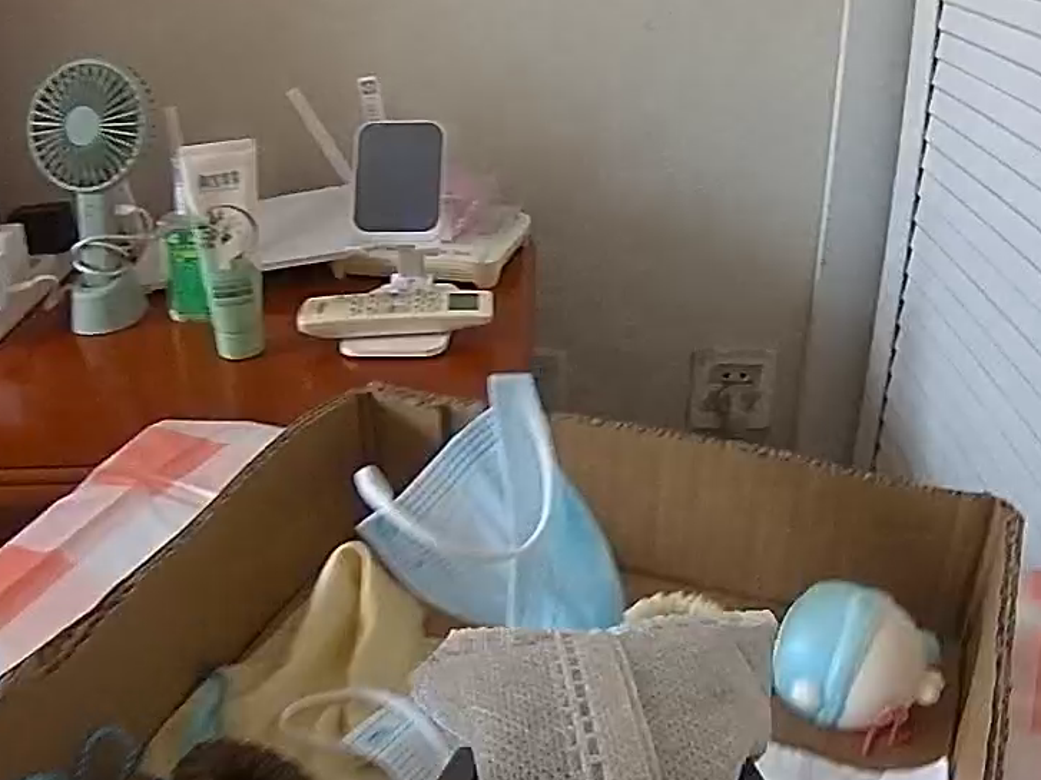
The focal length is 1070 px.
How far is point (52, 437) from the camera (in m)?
0.634
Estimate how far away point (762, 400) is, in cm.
107.4
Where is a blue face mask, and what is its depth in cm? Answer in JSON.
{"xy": [487, 535], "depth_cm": 30.7}
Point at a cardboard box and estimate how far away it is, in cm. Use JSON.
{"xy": [733, 523], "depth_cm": 38.5}
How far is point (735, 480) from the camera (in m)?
0.377
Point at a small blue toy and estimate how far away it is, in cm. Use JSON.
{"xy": [854, 664], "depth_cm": 31.4}
